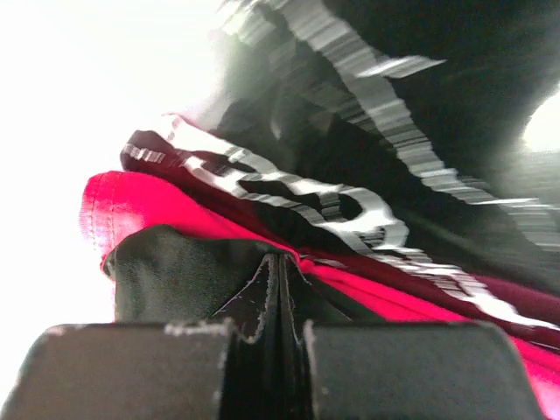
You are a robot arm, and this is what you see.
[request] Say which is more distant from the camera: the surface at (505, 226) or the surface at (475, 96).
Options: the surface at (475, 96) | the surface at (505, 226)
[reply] the surface at (505, 226)
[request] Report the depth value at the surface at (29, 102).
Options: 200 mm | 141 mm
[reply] 141 mm
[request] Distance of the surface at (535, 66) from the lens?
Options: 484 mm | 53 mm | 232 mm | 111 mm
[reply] 53 mm
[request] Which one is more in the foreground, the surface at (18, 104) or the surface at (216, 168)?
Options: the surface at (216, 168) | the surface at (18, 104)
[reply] the surface at (216, 168)
